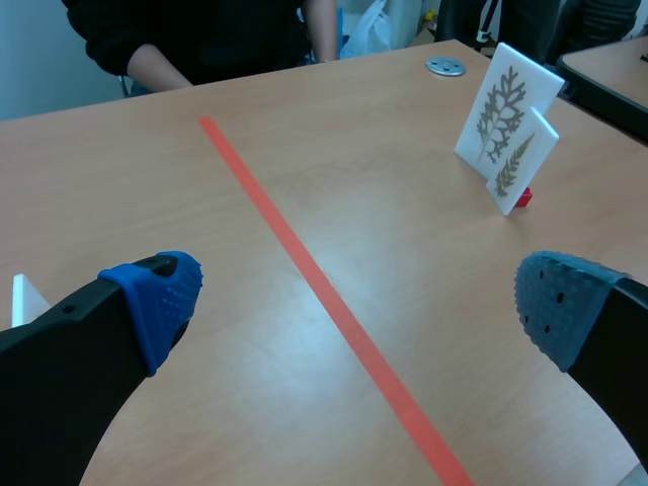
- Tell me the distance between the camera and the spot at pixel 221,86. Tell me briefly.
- 61.4 centimeters or so.
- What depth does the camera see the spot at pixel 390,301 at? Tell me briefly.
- Looks like 38.1 centimeters.
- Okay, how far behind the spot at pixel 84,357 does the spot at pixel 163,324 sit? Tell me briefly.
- 2.2 centimeters behind.
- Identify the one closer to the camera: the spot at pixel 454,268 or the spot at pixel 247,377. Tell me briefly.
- Going with the spot at pixel 247,377.
